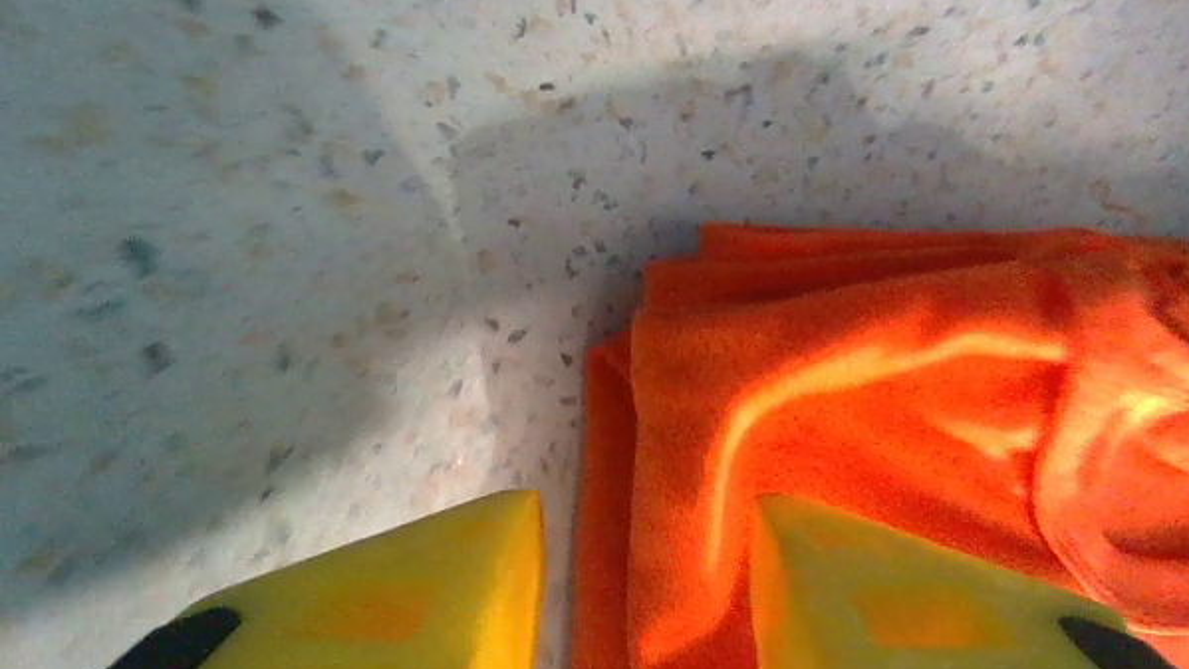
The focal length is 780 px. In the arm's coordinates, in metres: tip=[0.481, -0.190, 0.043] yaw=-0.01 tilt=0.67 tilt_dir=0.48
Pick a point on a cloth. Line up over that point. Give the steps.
Cloth: pixel (1043, 401)
Spot straight below the gripper: (538, 451)
Offset right in the picture ≈ 0.072 m
Offset up in the picture ≈ 0.005 m
Picture right, in the arm's axes = (cos(yaw), sin(yaw)) = (cos(-0.01), sin(-0.01)) = (1.000, -0.010)
Picture up, in the arm's axes = (-sin(yaw), cos(yaw)) = (0.010, 1.000)
Move = offset right · picture right + offset up · picture up = 0.072 · (1.000, -0.010) + 0.005 · (0.010, 1.000) = (0.072, 0.004) m
New position = tip + move = (0.481, -0.190) + (0.072, 0.004) = (0.553, -0.186) m
Length of the move = √(0.072² + 0.004²) = 0.072 m
Lined up before moving (within 0.02 m)? 0.072 ≥ 0.02, so no
